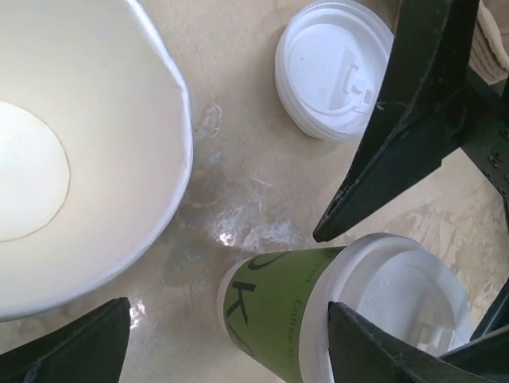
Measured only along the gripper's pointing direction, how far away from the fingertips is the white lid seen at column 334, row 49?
~8.1 inches
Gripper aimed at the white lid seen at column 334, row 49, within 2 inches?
No
